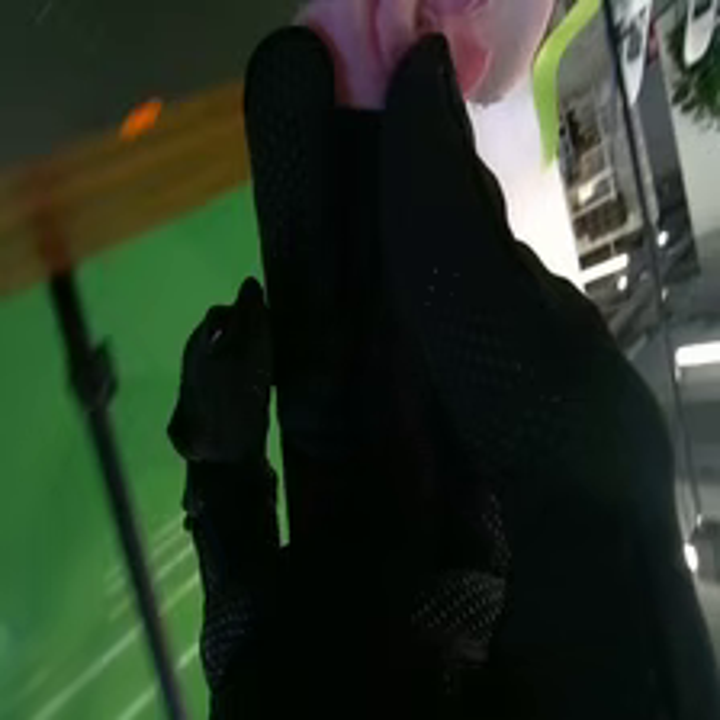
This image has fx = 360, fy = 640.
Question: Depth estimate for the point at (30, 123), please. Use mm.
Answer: 186 mm

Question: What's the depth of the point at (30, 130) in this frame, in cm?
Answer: 18.8 cm

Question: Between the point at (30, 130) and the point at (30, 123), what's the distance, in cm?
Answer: 0.3 cm

